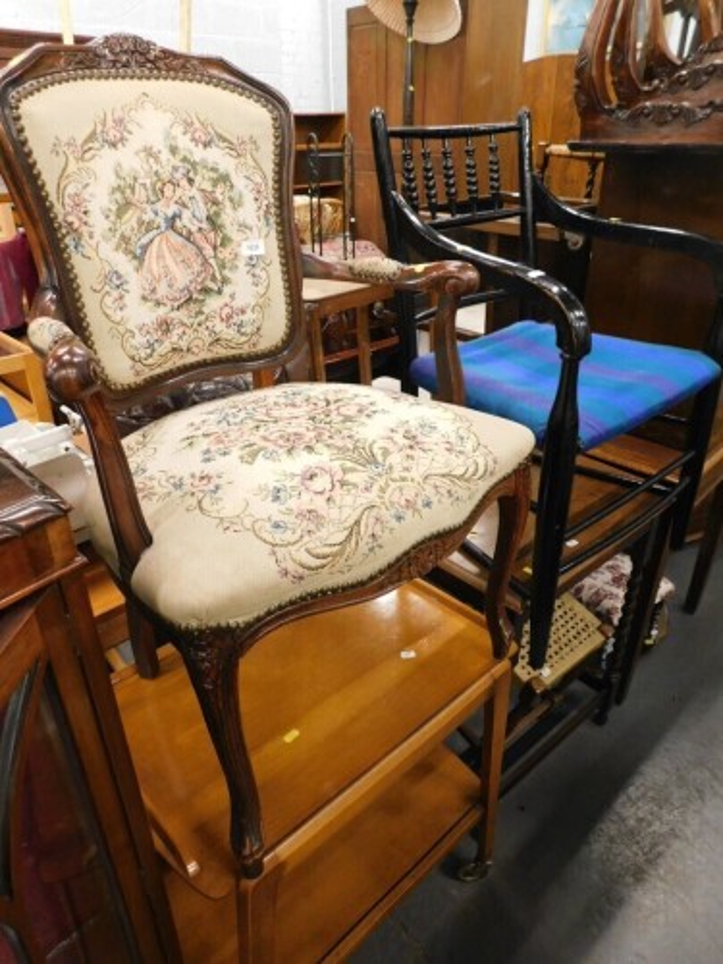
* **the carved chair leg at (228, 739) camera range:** 92.9 cm
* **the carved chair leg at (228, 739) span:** 28.6 cm
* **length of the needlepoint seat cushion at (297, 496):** 56.1 cm
